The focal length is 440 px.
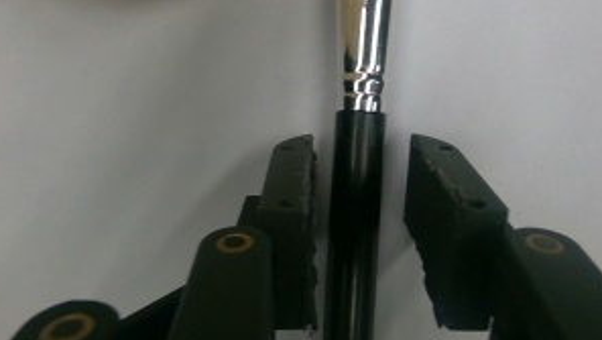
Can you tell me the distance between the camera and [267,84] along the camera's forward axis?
114mm

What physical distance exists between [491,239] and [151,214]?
0.276 feet

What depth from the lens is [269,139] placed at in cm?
11.4

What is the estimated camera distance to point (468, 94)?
110mm

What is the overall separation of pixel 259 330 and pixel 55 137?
3.66 inches

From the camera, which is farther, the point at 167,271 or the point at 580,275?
the point at 167,271

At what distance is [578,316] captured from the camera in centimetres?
5.2

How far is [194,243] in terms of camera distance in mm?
117

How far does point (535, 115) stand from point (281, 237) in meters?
0.08

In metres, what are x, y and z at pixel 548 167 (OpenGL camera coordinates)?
(0.063, 0.000, -0.109)

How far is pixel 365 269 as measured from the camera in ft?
0.30

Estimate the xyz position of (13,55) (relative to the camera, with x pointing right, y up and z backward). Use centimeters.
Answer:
(-7.6, 3.0, -11.9)

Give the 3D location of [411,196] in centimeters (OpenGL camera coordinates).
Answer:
(2.3, -0.5, -9.2)

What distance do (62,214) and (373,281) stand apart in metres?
0.08

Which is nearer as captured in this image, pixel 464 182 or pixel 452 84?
pixel 464 182

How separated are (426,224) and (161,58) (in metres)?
0.08

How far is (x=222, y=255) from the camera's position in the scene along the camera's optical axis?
65 mm

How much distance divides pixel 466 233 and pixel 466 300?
13 millimetres

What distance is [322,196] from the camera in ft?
0.33

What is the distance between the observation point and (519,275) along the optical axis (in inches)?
2.44

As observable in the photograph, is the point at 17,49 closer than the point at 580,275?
No
